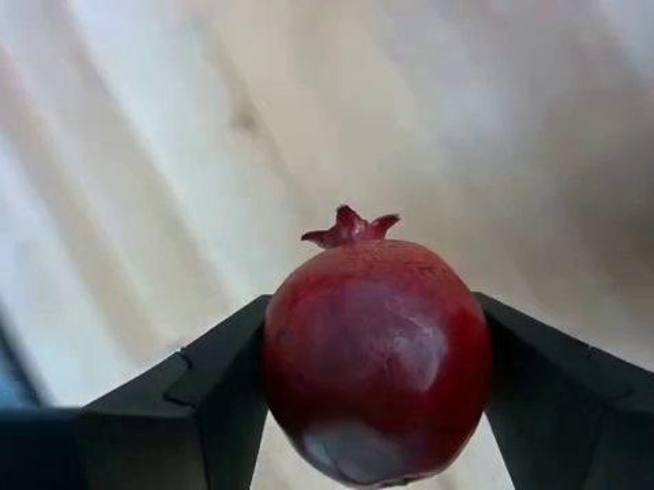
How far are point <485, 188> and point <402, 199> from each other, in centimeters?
I'd say 2.2 cm.
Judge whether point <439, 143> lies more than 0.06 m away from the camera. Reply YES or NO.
YES
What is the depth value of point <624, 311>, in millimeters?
About 103 mm from the camera.
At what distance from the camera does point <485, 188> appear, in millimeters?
112 mm, roughly.
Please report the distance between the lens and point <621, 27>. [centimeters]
Somewhere near 9.3 cm.
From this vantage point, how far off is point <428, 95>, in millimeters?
It's about 114 mm away.
